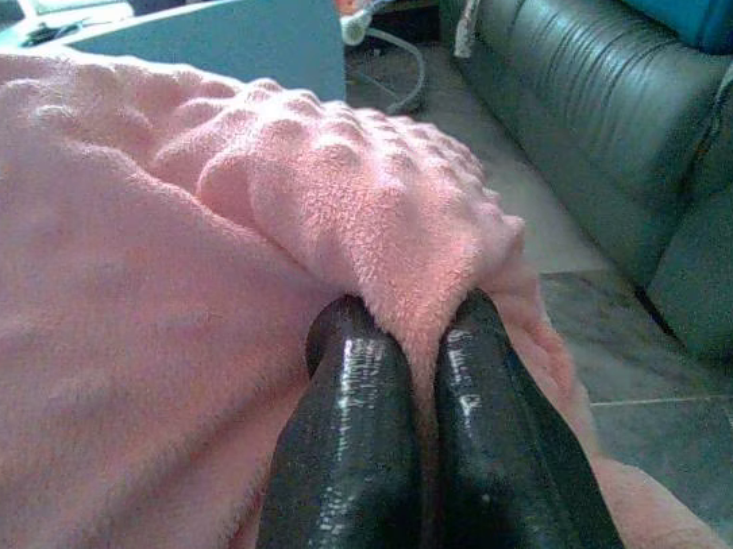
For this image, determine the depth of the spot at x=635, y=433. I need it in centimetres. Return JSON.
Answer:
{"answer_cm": 83.8}
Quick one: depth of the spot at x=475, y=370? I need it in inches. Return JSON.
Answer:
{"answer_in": 2.7}
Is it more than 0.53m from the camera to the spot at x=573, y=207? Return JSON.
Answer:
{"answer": true}
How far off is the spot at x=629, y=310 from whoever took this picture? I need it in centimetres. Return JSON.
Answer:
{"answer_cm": 99.0}
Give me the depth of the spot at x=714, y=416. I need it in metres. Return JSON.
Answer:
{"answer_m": 0.847}
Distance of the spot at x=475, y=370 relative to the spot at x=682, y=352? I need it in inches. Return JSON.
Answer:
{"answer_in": 39.8}
